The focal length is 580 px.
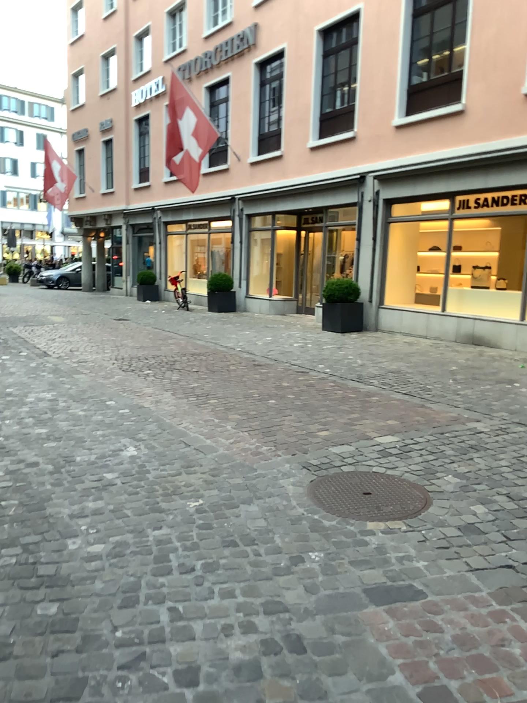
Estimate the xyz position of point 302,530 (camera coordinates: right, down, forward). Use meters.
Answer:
(0.20, 0.96, 2.99)

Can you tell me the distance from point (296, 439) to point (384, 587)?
208cm

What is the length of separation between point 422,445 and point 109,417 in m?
2.56

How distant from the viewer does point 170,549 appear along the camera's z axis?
2.72 m

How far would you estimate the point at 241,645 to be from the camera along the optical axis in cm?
206

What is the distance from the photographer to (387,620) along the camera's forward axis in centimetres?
222

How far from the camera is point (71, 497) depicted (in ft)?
10.7

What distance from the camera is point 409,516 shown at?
315 centimetres

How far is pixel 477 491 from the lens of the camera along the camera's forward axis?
3.47 meters

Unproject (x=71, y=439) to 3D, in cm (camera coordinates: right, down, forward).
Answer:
(-141, 71, 430)

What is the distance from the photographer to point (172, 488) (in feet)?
11.4

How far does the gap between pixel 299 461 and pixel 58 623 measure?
2148 millimetres

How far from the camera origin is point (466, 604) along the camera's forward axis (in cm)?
234

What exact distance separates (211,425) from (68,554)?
2.26 meters

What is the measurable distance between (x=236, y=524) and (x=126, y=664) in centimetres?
114

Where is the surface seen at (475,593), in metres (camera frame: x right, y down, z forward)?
(0.88, 1.04, 2.42)

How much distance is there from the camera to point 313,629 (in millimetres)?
2170
